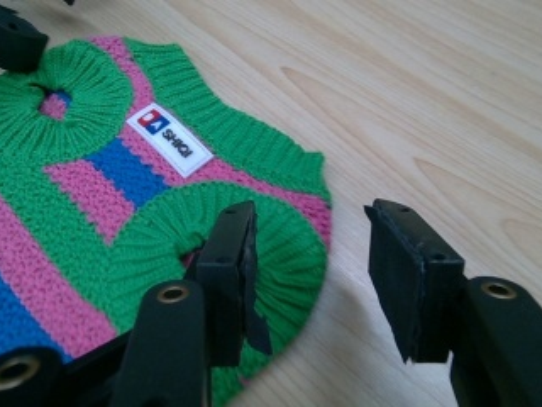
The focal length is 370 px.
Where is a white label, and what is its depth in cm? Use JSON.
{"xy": [156, 124], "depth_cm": 14.6}
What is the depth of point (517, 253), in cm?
13.0
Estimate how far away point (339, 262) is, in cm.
12.8
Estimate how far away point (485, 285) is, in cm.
6.6
